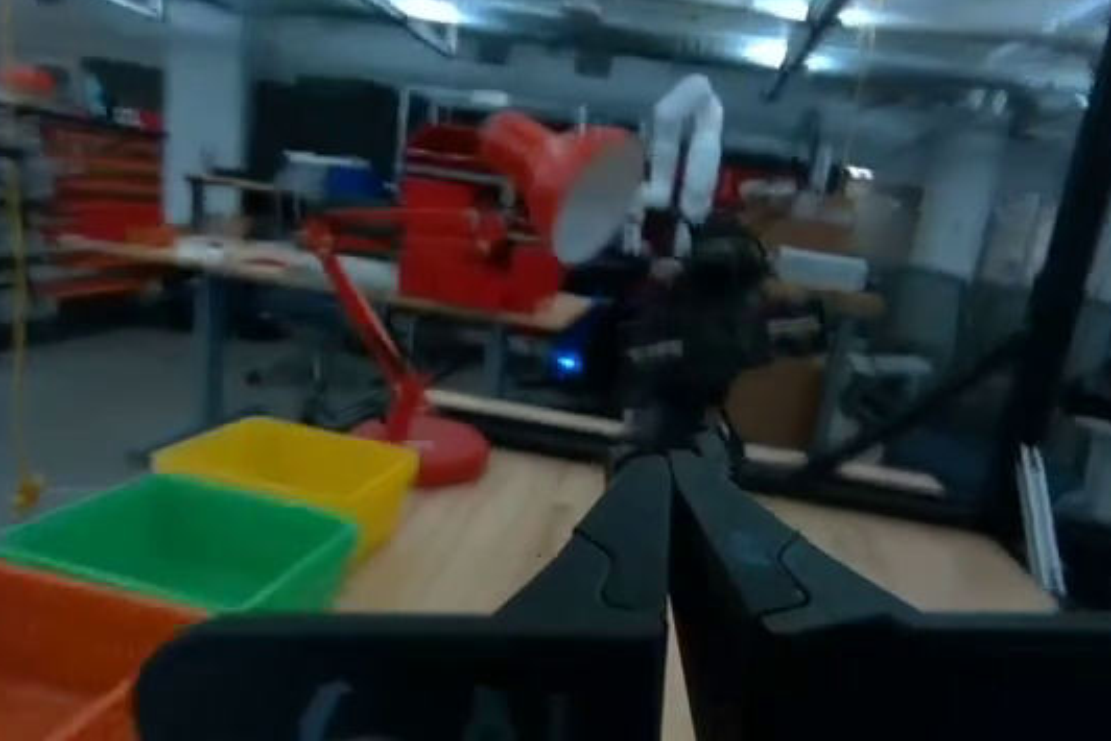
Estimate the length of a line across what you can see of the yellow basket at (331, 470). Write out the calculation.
Real size ~ 16.1 cm
Opposite edges: (215, 429), (399, 513)
Apparent size = sqrt((399 - 215)**2 + (513 - 429)**2) = 202 px
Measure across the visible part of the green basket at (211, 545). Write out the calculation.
Real size ~ 15.9 cm
Opposite edges: (57, 509), (341, 578)
Apparent size = sqrt((341 - 57)**2 + (578 - 509)**2) = 292 px
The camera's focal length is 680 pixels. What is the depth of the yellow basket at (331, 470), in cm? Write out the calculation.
Depth = focal length * real size / apparent size = 680 * 16.1 / 202 = 54.2 cm
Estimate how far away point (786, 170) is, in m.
4.04
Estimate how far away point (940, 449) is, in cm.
88.3
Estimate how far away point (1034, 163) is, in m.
3.81
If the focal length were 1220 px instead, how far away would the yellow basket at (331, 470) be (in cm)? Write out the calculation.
Depth = focal length * real size / apparent size = 1220 * 16.1 / 202 = 97.2 cm
